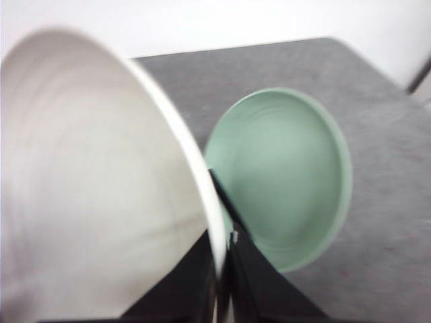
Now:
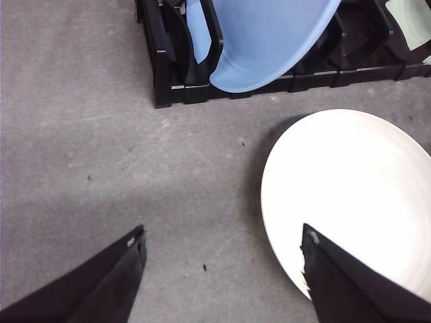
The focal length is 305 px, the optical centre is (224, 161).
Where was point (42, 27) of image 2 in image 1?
out of view
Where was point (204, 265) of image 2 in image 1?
out of view
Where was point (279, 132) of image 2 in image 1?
out of view
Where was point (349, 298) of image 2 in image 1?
on the gripper
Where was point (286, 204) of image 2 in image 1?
out of view
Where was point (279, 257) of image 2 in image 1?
out of view
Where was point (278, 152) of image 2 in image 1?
out of view
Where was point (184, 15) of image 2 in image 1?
out of view
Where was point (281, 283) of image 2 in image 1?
out of view
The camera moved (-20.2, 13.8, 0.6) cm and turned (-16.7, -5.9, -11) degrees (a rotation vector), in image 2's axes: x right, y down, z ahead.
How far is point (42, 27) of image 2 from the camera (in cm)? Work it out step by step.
Match in image 1: out of view, so can't triangulate
Estimated depth ≈ 31.5 cm
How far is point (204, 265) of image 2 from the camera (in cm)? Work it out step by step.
Match in image 1: out of view, so can't triangulate
Estimated depth ≈ 26.3 cm
